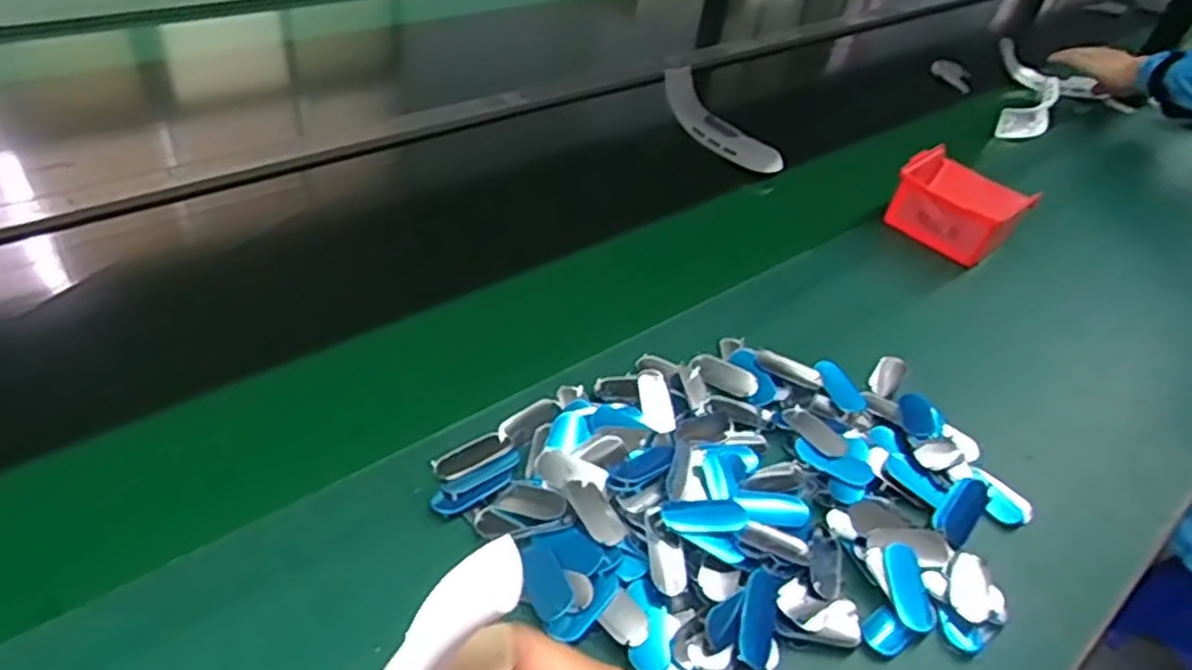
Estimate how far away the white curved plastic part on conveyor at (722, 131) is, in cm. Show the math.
Edge pixels: (666, 70), (774, 173)
Actual size ≈ 19.4 cm
Size in pixels = sqrt((774 - 666)^2 + (173 - 70)^2) = 149 px
Focal length ≈ 770 px
Distance = focal length * actual size / size in pixels = 770 * 19.4 / 149 = 100.3 cm
